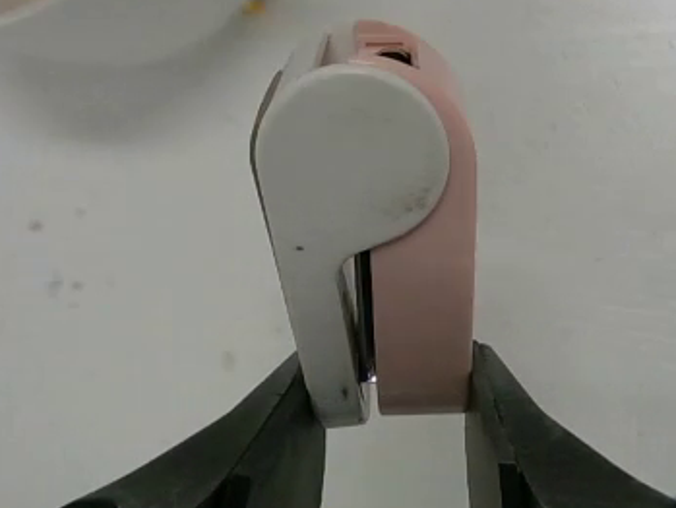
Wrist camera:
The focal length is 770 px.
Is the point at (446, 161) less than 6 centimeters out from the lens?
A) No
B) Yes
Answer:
A
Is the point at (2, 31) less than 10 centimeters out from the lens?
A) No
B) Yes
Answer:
A
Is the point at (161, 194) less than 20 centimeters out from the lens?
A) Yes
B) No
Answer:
B
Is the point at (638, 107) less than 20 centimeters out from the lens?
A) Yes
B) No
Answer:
B
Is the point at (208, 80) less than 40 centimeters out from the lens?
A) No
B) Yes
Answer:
B
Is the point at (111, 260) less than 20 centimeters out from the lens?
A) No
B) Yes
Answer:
A
